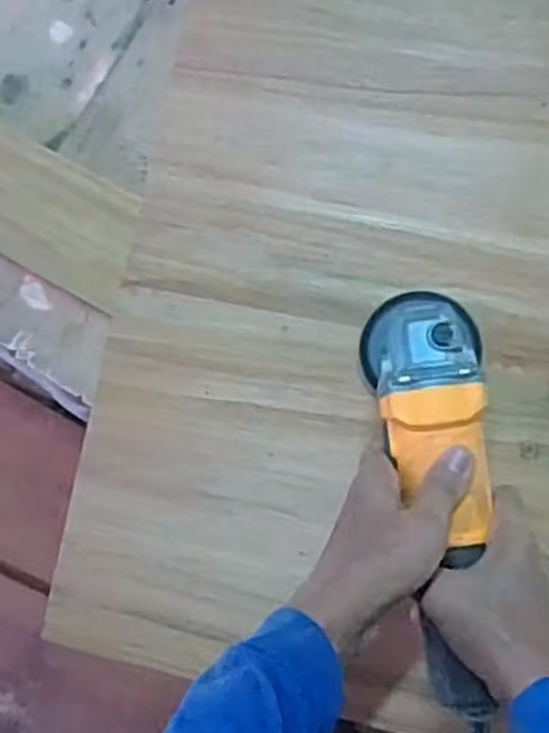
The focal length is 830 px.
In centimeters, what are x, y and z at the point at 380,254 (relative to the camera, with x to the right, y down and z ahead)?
(8.2, -8.6, 64.7)

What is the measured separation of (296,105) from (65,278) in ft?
0.788

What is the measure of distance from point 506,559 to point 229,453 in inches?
9.23

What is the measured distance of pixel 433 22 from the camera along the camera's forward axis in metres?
0.661

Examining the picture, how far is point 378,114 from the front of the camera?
65.4 centimetres

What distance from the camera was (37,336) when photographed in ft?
2.328

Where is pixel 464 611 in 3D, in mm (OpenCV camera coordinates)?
(110, 141, 477)

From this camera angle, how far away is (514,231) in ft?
2.090

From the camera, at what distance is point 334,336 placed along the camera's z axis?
0.644 meters

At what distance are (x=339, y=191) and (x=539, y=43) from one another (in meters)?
0.193

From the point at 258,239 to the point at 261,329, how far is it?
73 millimetres

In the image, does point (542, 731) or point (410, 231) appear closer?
point (542, 731)

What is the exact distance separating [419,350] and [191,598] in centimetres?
26.2

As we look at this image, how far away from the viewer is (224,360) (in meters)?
0.648

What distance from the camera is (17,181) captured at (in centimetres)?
72.0

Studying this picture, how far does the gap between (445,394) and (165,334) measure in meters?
0.232

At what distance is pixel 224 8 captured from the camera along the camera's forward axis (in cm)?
68.3

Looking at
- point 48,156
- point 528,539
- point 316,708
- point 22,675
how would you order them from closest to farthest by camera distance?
point 316,708, point 528,539, point 48,156, point 22,675

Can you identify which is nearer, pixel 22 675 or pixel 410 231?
pixel 410 231

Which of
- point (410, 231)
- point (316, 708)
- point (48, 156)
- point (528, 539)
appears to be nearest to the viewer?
point (316, 708)

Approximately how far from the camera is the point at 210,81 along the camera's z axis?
0.685 metres

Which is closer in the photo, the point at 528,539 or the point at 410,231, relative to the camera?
the point at 528,539

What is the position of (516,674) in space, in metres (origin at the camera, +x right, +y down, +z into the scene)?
(0.133, 0.169, 0.453)
